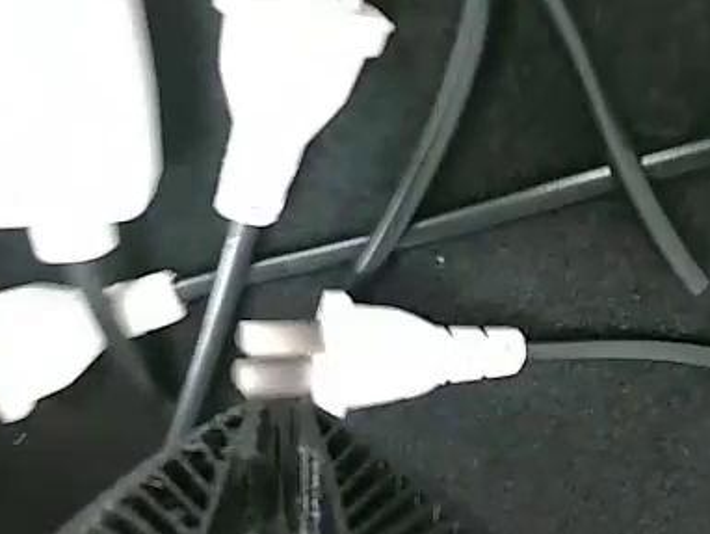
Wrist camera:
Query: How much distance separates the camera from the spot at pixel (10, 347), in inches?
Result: The distance between the lens and the spot at pixel (10, 347) is 5.7 inches.
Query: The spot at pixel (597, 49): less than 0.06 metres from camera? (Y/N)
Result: N.
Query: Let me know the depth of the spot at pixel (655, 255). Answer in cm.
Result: The spot at pixel (655, 255) sits 15.2 centimetres from the camera.
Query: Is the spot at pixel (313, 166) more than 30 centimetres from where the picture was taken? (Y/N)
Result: N.
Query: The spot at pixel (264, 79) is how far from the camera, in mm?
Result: The camera sees the spot at pixel (264, 79) at a depth of 128 millimetres.
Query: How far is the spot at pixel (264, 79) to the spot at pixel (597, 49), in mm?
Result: distance from the spot at pixel (264, 79) to the spot at pixel (597, 49) is roughly 52 millimetres
